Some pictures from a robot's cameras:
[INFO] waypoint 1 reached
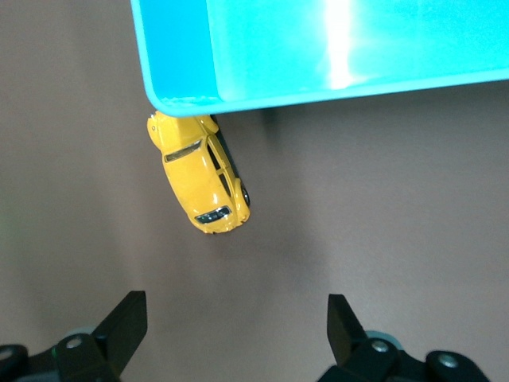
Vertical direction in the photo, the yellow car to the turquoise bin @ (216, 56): up.
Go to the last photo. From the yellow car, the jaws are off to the right as seen in the photo.
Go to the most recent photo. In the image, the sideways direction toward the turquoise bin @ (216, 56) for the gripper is left.
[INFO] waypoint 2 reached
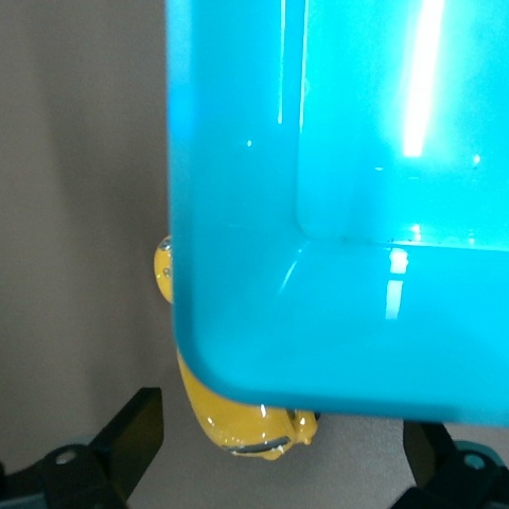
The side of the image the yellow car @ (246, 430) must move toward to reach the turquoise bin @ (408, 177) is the right.
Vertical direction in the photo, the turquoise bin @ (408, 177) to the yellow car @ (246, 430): down.
